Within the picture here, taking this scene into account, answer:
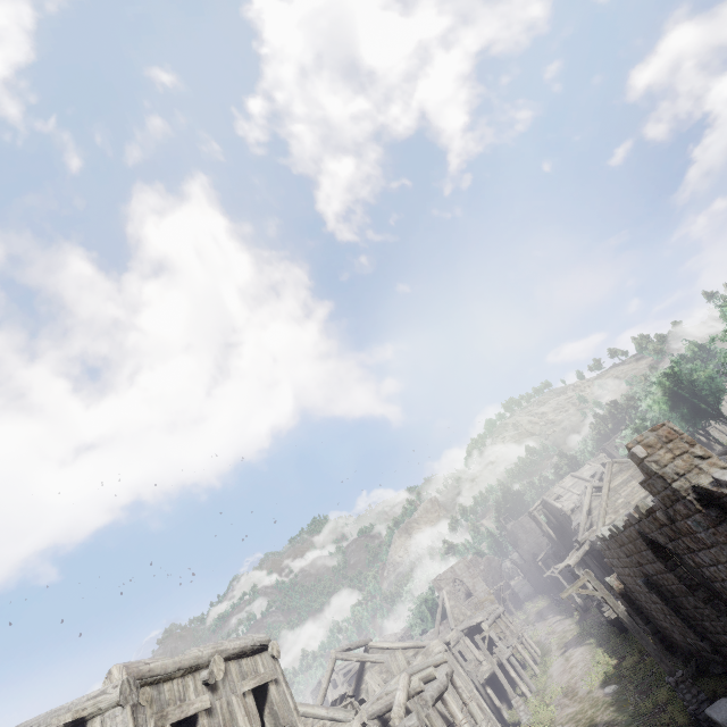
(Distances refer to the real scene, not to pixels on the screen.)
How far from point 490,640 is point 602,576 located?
13.1m

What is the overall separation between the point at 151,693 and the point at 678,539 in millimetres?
13652

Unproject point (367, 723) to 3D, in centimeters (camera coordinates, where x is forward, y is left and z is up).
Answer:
(1356, -15, -1341)

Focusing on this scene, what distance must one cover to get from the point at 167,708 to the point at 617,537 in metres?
16.1

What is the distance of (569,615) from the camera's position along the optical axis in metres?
42.8

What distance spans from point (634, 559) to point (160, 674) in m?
16.8

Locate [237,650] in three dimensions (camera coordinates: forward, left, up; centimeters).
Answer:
(853, 295, -673)

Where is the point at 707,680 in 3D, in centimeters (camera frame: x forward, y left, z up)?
(1353, -1279, -1182)

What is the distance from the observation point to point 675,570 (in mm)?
12367

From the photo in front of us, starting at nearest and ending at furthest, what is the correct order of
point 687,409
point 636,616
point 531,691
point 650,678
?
point 650,678 → point 636,616 → point 531,691 → point 687,409

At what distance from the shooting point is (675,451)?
9086mm

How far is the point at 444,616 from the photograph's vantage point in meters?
53.9

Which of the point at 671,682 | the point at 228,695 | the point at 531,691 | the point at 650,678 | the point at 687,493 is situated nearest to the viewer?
the point at 228,695

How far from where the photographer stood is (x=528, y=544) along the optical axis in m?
69.6

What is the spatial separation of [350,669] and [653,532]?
49.9 m

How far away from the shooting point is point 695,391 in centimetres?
3225

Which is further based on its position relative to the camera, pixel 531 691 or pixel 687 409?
pixel 687 409

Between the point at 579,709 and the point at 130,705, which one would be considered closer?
the point at 130,705

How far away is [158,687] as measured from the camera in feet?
21.5

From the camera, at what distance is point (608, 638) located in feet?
77.9

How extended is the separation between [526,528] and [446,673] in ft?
211

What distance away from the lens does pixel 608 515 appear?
24766mm

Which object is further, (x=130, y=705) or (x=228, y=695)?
(x=228, y=695)
